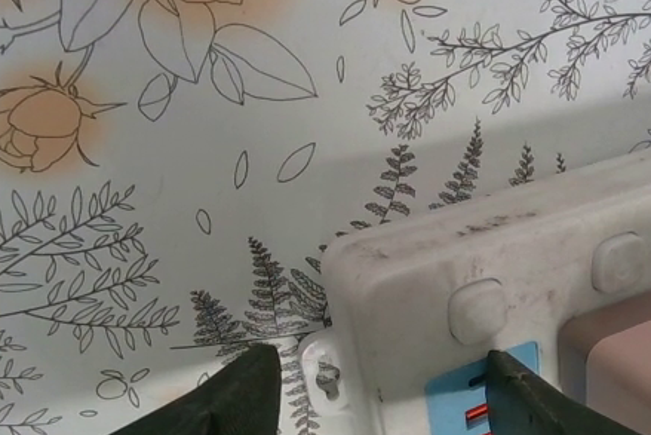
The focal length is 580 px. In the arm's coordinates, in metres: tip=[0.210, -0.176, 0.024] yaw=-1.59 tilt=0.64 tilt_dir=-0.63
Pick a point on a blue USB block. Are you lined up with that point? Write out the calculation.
Blue USB block: pixel (458, 389)
Spot straight below the gripper: (380, 359)
Error right in the picture ≈ 0.017 m
Error up in the picture ≈ -0.007 m
Picture right, in the arm's axes = (cos(yaw), sin(yaw)) = (cos(-1.59), sin(-1.59)) = (-0.019, -1.000)
Picture up, in the arm's axes = (-sin(yaw), cos(yaw)) = (1.000, -0.019)
Move = error right * picture right + error up * picture up = 0.017 * (-0.019, -1.000) + (-0.007) * (1.000, -0.019) = (-0.007, -0.017) m
Goal = tip + move = (0.210, -0.176) + (-0.007, -0.017) = (0.203, -0.193) m
Length of the move = sqrt((-0.007)^2 + (-0.017)^2) = 0.018 m
Lined up (within 0.02 m)? 0.018 < 0.02, so yes
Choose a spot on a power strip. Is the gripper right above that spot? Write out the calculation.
Power strip: pixel (455, 284)
Spot straight below the gripper: (380, 359)
Error right in the picture ≈ 0.015 m
Error up in the picture ≈ 0.023 m
Picture right, in the arm's axes = (cos(yaw), sin(yaw)) = (cos(-1.59), sin(-1.59)) = (-0.019, -1.000)
Picture up, in the arm's axes = (-sin(yaw), cos(yaw)) = (1.000, -0.019)
Move = error right * picture right + error up * picture up = 0.015 * (-0.019, -1.000) + 0.023 * (1.000, -0.019) = (0.023, -0.015) m
Goal = tip + move = (0.210, -0.176) + (0.023, -0.015) = (0.233, -0.191) m
Length of the move = sqrt(0.023^2 + (-0.015)^2) = 0.027 m
Lined up (within 0.02 m)? 0.027 >= 0.02, so no
